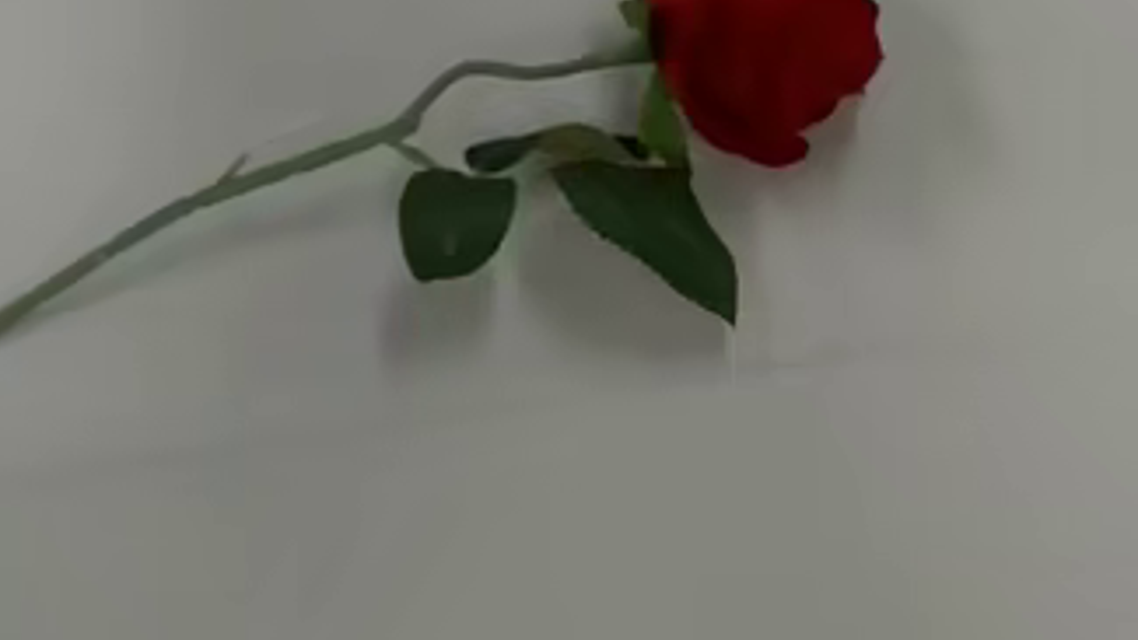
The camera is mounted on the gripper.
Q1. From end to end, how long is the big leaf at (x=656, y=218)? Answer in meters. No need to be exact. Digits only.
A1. 0.05

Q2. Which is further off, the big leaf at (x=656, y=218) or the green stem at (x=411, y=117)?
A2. green stem

